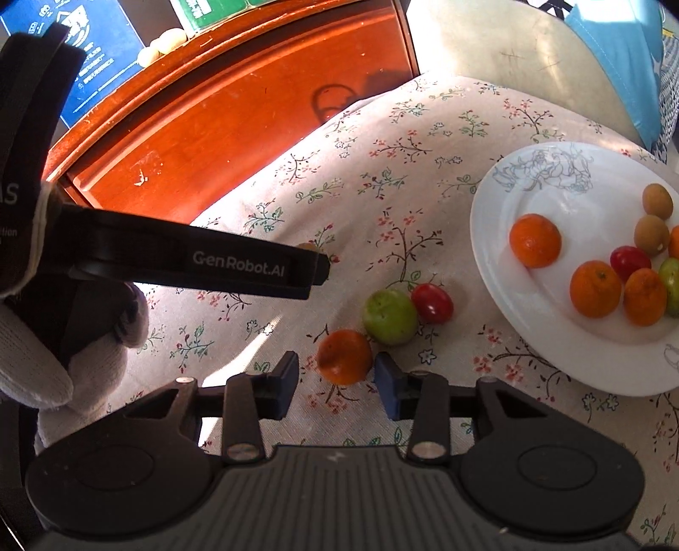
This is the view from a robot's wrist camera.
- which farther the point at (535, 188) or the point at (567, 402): point at (535, 188)
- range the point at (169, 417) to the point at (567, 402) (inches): 6.6
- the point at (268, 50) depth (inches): 10.0
